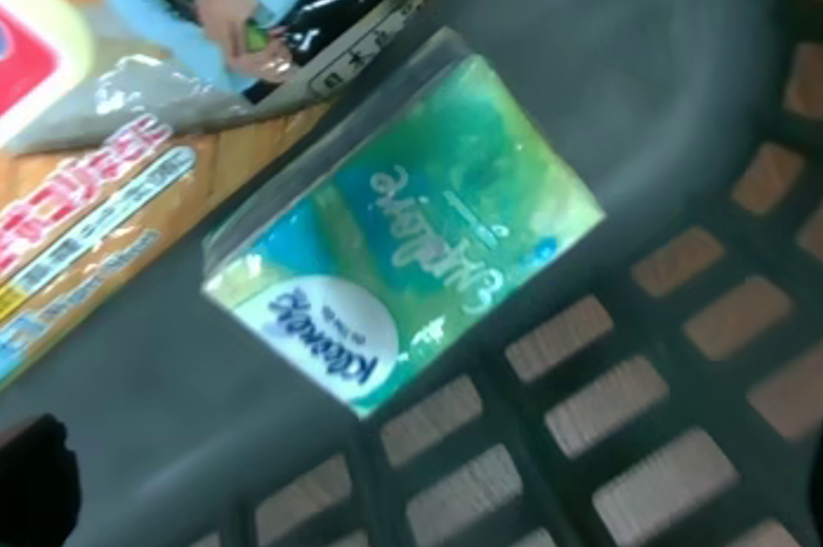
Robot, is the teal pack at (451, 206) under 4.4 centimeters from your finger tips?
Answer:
nope
